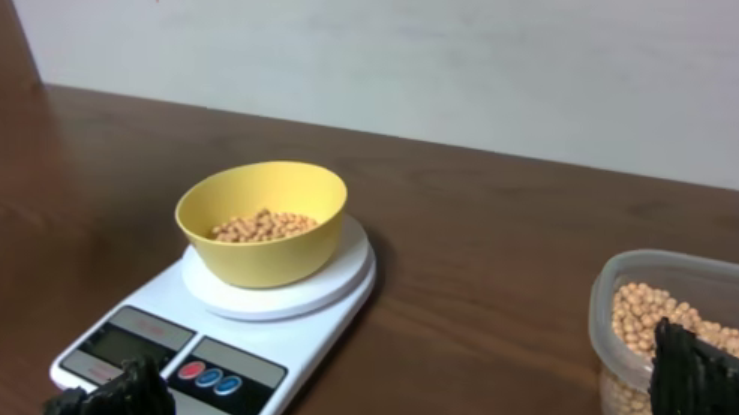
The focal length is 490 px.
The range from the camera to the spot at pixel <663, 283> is 0.296 m.
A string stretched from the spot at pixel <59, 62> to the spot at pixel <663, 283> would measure 1.033 m.
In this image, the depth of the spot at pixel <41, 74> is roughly 0.962 m.
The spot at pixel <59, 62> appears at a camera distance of 0.924 m.
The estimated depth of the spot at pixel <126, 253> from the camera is 0.449 m.
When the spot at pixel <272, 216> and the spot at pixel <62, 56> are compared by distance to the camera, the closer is the spot at pixel <272, 216>.
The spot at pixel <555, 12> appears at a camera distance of 0.523 m.
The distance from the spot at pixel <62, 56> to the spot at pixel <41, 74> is 0.087 m.
